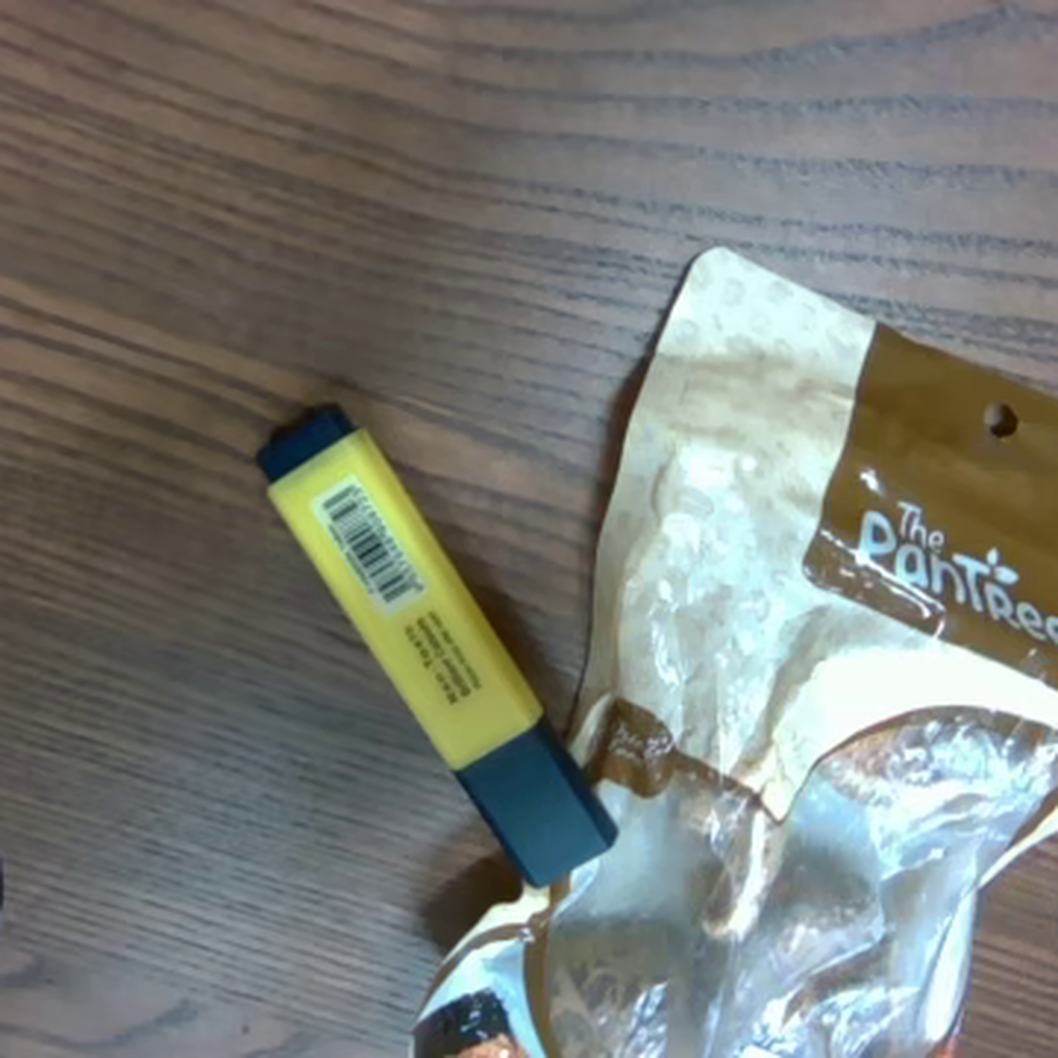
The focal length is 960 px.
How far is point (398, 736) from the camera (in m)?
0.231
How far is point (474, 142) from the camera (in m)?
0.204
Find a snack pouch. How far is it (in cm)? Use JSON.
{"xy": [936, 589], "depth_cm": 19.6}
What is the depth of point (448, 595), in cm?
20.5
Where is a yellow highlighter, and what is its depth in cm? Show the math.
Position in the image: (336, 489)
Opposite edges: (294, 425), (576, 865)
Span in the image = √((576 − 294)² + (865 − 425)²) = 523 px
Actual span ≈ 11.6 cm
Distance from the camera = focal length × actual span / span in the image = 960 × 11.6 / 523 = 21.3 cm
